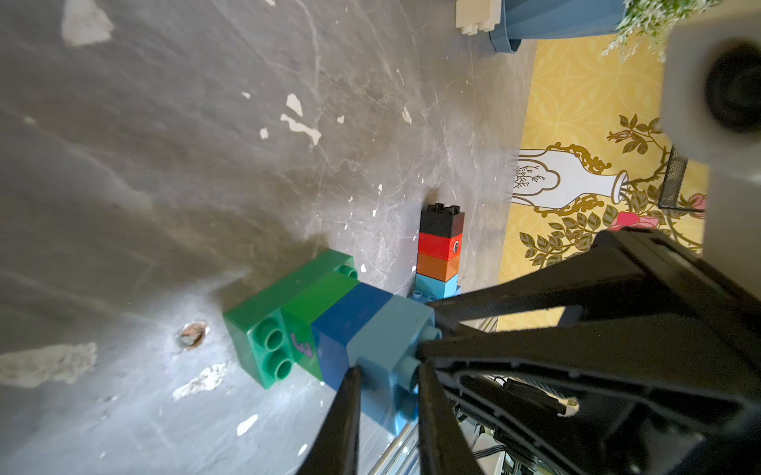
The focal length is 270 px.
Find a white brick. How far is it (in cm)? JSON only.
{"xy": [479, 16], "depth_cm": 23.5}
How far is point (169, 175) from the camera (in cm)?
9.1
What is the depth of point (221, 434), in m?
0.121
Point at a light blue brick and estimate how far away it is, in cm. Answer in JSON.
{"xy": [386, 329], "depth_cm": 10.0}
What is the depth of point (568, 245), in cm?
61.9
